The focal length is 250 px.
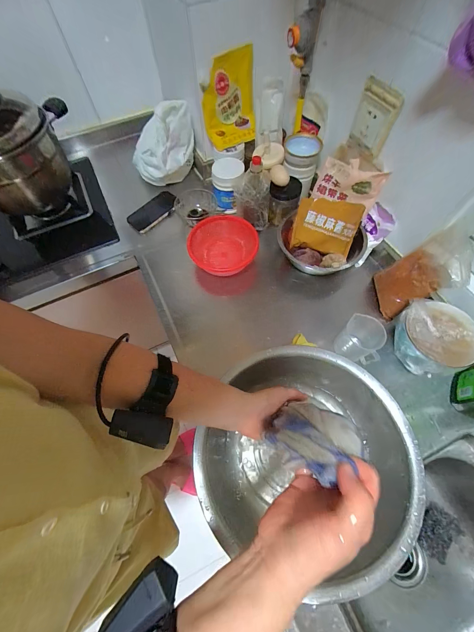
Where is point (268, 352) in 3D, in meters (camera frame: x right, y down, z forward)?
(0.059, 0.071, 0.463)

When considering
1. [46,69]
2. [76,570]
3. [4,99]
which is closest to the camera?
[76,570]

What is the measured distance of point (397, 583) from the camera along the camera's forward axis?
0.523 m

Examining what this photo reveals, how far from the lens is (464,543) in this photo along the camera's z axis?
1.765ft

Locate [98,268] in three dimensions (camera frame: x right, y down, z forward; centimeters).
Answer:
(-38.2, -12.8, 68.7)

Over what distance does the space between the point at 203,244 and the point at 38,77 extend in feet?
2.602

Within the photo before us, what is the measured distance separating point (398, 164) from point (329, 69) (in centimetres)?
29.7

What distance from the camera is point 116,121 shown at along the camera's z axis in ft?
2.906

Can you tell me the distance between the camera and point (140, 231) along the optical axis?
72.5 cm

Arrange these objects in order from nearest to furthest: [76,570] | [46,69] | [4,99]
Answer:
[76,570] → [4,99] → [46,69]

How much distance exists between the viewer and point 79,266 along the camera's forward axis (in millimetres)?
690

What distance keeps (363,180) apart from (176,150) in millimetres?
509

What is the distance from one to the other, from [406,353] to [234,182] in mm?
551

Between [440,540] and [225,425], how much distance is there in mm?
582

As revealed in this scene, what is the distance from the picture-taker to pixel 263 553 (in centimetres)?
20.5

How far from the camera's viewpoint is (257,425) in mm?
362

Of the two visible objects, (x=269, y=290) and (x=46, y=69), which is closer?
(x=269, y=290)

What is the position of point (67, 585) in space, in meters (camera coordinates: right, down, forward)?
(-0.140, 0.223, 0.191)

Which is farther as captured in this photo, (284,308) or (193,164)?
(193,164)

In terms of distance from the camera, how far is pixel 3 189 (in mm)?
573

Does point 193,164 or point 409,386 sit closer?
point 409,386

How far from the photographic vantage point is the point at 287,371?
1.606ft

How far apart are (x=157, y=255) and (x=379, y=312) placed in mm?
589
